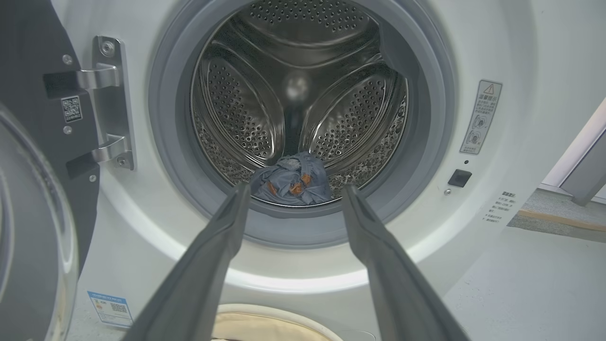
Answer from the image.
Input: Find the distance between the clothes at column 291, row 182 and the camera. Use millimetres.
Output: 430 millimetres.
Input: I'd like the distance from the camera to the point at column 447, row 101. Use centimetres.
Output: 23 centimetres.
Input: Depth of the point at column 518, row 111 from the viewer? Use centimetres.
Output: 23 centimetres.
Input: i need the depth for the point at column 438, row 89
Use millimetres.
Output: 225 millimetres.
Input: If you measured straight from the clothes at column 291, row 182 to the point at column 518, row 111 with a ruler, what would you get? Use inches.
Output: 13 inches.
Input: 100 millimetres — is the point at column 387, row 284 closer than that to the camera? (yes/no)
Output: Yes.
